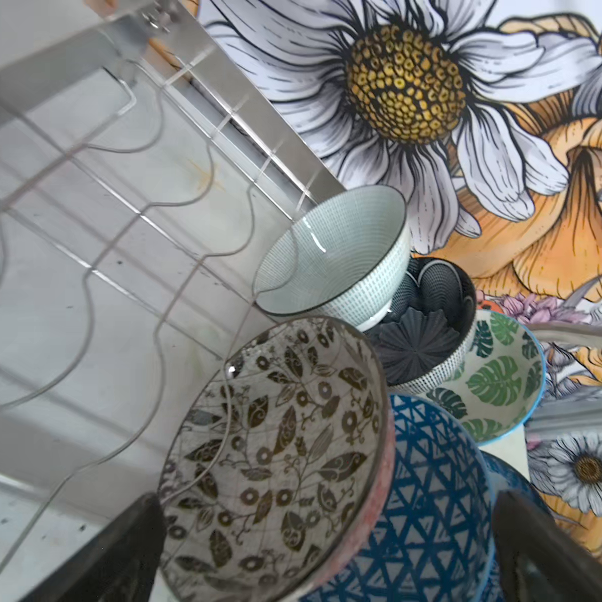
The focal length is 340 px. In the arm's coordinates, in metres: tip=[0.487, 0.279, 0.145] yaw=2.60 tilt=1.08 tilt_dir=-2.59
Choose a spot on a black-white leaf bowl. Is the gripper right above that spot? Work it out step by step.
Black-white leaf bowl: pixel (274, 459)
Where the gripper would land: (196, 502)
Gap right in the image ~ 0.039 m
Gap up in the image ~ 0.018 m
Image right, in the arm's axes = (cos(yaw), sin(yaw)) = (cos(2.60), sin(2.60)) = (-0.857, 0.516)
Image up, in the arm's axes = (-sin(yaw), cos(yaw)) = (-0.516, -0.857)
Move = gap right * image right + gap up * image up = 0.039 * (-0.857, 0.516) + 0.018 * (-0.516, -0.857) = (-0.043, 0.005) m
Goal = tip + move = (0.487, 0.279) + (-0.043, 0.005) = (0.444, 0.284) m
Distance to move = sqrt((-0.043)**2 + 0.005**2) = 0.043 m
Lined up (within 0.02 m)? 0.043 >= 0.02, so no
